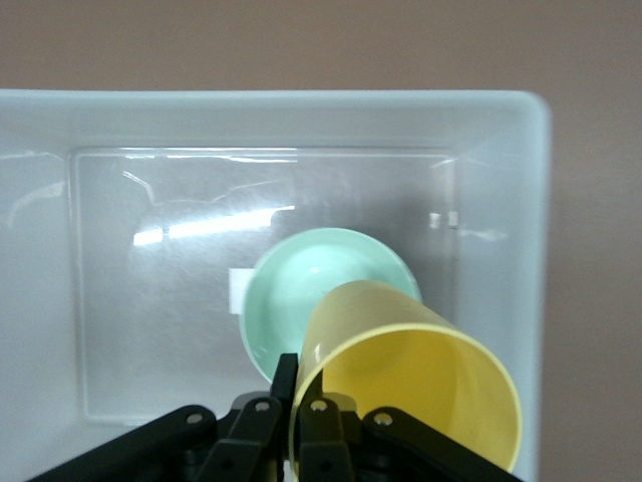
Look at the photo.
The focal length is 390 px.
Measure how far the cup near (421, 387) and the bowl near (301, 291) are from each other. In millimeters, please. Approx. 133 millimeters.
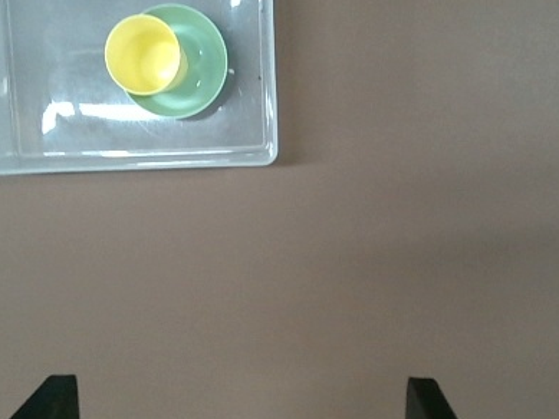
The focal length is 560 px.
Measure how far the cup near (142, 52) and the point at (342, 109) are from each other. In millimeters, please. Approx. 228 millimeters.
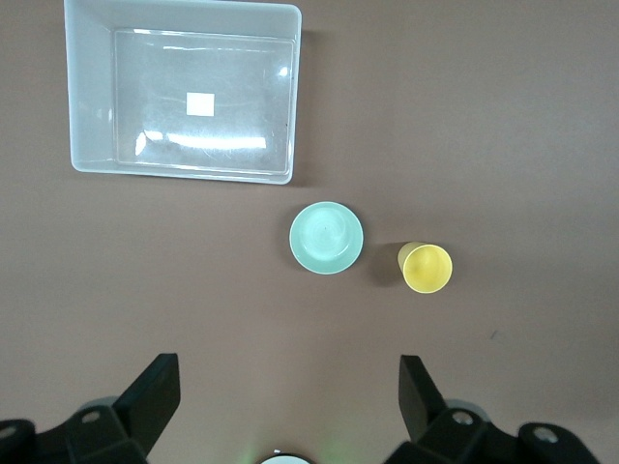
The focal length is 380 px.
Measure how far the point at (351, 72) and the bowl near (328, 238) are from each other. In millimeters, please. Approx. 276 millimeters.
